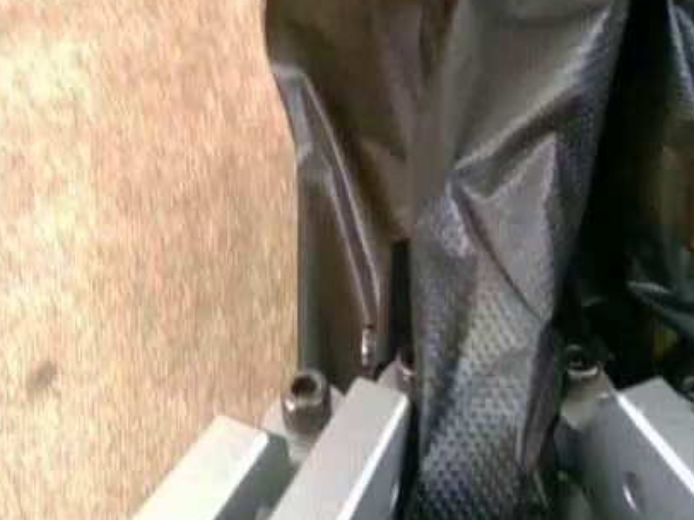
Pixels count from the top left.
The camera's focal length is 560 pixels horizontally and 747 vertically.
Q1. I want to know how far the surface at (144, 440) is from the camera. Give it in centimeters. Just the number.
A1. 34.4

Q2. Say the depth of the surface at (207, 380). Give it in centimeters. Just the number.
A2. 34.7

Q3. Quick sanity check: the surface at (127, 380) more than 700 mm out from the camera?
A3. no

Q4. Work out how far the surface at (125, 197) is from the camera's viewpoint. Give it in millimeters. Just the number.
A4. 361

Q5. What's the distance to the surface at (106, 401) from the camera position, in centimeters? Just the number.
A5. 34.8

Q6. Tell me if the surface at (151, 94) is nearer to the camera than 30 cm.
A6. no

